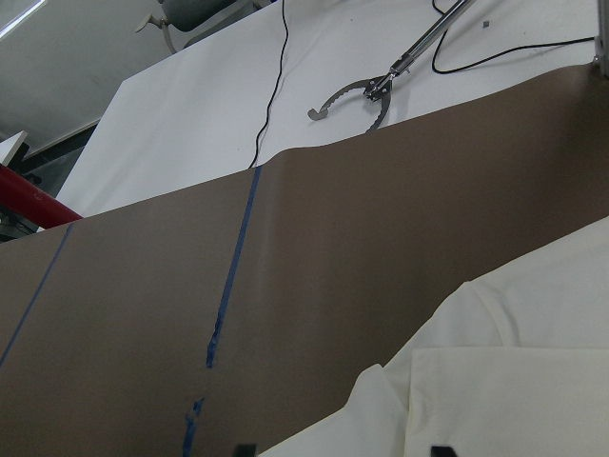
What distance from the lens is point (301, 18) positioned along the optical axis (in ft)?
3.211

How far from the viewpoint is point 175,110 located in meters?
1.058

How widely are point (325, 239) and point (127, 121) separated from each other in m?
0.956

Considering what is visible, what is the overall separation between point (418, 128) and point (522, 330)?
234 mm

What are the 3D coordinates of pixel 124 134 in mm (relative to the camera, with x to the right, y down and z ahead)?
(-472, -241, 1145)

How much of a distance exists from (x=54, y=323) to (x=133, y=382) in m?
0.223

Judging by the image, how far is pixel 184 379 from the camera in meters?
0.429

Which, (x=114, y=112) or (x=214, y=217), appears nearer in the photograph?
(x=214, y=217)

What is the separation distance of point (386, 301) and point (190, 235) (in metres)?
0.292

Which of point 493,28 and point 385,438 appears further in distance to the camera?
point 493,28

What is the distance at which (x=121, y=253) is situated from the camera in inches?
24.34

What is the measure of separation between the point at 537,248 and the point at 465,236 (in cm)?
5.3

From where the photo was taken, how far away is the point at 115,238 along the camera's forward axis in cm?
65.0

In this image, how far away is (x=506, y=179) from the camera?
0.365 meters

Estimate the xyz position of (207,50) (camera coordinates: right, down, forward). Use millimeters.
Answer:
(-259, -467, 1166)

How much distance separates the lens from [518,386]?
0.278 meters

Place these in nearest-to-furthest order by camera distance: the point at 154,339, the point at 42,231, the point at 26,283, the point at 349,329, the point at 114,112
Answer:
the point at 349,329 < the point at 154,339 < the point at 26,283 < the point at 42,231 < the point at 114,112

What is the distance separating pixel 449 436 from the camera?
11.15 inches

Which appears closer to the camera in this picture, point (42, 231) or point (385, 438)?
point (385, 438)

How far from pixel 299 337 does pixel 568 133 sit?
0.281m

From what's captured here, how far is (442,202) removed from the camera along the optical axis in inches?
15.20

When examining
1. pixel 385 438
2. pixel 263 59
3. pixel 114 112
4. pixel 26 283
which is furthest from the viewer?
pixel 114 112

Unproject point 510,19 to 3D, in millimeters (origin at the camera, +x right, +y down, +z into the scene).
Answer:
(293, -297, 628)
